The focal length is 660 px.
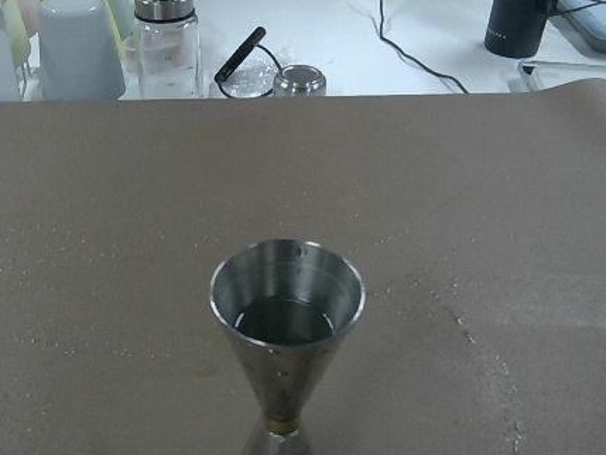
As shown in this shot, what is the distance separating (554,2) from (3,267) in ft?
2.426

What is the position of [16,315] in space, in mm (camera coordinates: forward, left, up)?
(340, 152, -47)

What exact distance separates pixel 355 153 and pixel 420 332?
0.573 feet

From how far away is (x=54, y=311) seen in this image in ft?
1.128

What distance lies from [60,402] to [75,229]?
0.129 meters

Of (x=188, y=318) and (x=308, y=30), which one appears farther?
(x=308, y=30)

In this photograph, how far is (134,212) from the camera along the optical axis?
414 mm

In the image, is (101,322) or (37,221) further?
(37,221)

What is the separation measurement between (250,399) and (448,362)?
0.330 ft

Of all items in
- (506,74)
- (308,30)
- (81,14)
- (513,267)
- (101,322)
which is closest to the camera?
(101,322)

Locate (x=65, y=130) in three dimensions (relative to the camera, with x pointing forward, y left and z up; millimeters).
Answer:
(487, 180, 73)

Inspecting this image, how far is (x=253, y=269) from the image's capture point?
218 mm

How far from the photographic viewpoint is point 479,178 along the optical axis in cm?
46.3

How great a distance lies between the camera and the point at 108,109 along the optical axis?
0.514m

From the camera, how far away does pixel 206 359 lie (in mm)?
325

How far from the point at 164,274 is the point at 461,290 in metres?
0.167

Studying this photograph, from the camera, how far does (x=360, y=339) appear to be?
0.341 metres

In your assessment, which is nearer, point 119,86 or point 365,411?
point 365,411

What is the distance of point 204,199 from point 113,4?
310mm

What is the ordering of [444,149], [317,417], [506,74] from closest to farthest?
[317,417] < [444,149] < [506,74]

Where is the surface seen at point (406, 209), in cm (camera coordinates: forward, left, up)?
(43.1, -6.6, 1.2)

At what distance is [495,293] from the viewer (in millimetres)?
375

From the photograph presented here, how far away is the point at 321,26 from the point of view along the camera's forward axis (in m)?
0.944
